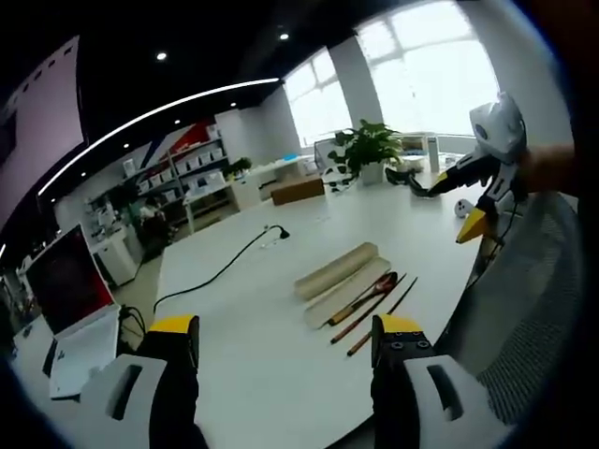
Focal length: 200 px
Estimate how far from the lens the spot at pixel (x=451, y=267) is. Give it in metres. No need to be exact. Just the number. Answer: 0.3
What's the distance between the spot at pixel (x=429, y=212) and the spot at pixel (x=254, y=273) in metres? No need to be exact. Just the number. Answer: 0.6
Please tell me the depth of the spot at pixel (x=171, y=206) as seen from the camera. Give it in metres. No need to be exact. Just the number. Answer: 4.6
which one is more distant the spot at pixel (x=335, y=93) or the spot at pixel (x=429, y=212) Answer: spot at pixel (x=335, y=93)
